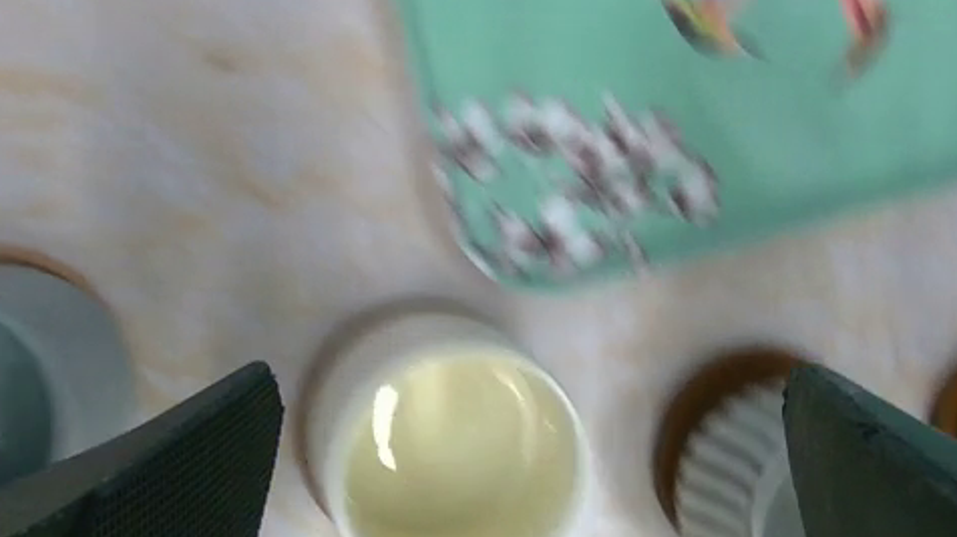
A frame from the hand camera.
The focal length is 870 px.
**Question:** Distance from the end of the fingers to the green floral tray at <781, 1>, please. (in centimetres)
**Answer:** 34.7 centimeters

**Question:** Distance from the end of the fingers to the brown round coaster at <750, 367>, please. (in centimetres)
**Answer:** 29.6 centimeters

